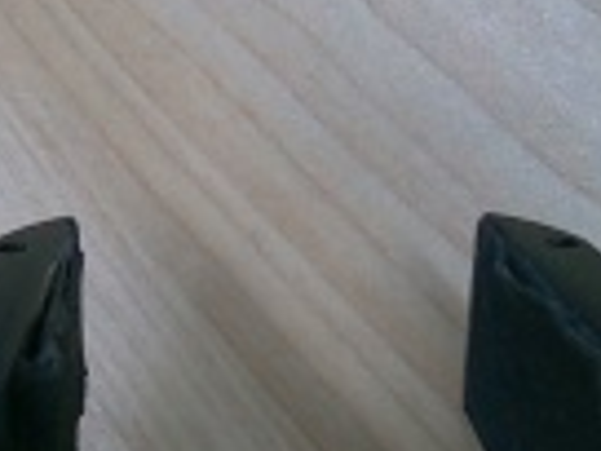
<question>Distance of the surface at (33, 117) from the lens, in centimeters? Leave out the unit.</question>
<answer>12.6</answer>
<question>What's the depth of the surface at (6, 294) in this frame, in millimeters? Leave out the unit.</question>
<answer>79</answer>
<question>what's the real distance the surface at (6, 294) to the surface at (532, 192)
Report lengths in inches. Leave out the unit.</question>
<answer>2.6</answer>
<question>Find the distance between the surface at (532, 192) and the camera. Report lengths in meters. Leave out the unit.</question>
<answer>0.120</answer>
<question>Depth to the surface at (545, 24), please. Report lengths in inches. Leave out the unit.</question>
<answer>4.9</answer>
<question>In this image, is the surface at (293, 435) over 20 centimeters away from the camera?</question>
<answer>no</answer>
